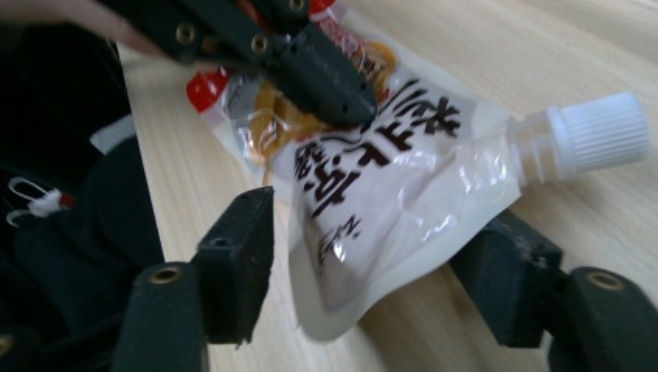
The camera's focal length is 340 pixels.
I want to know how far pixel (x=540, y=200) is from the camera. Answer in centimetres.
That's 10.4 centimetres.

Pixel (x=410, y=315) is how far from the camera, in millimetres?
That's 106 millimetres.

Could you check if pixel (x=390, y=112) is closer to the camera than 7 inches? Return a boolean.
True

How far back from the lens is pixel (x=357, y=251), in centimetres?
Approximately 8.8 centimetres.

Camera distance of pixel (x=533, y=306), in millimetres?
64 millimetres.

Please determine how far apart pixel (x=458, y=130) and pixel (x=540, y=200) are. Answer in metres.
About 0.034 metres.

